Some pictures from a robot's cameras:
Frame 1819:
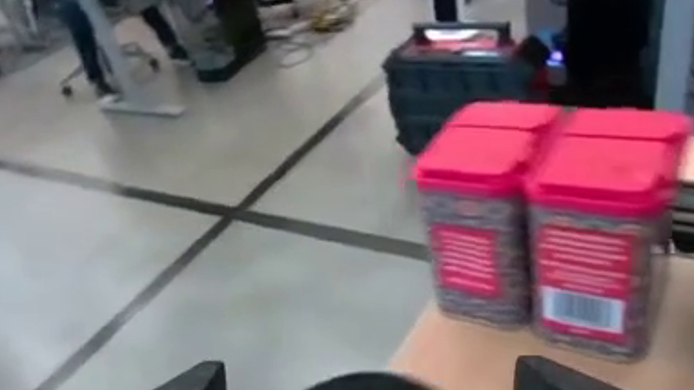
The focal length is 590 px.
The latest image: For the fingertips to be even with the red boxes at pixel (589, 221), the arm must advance 4.4 in.
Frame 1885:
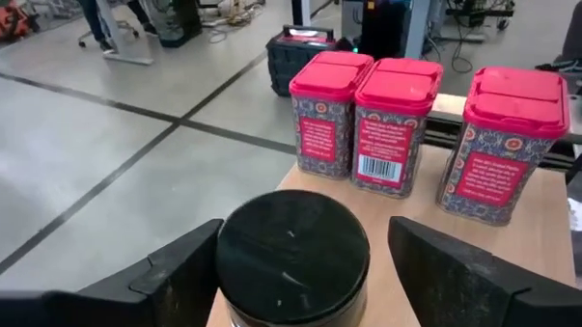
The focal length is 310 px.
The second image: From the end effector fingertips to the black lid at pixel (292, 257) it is 1.0 in.
